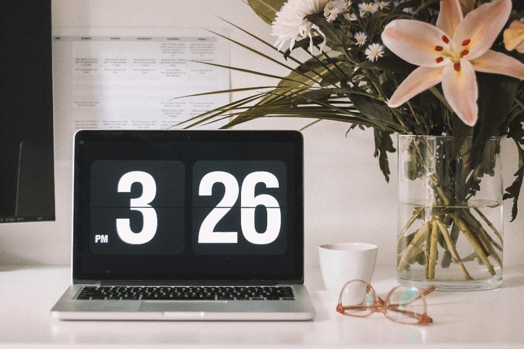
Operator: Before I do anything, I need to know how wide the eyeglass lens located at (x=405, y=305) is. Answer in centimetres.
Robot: 5 centimetres or so.
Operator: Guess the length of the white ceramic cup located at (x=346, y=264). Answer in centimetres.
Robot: 8 centimetres, roughly.
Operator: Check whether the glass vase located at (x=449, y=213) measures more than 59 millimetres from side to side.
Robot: yep
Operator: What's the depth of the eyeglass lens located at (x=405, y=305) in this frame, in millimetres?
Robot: Somewhere near 1001 millimetres.
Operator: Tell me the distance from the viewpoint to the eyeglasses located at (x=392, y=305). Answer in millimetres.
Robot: It's 982 millimetres away.
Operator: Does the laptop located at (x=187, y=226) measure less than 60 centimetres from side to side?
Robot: yep
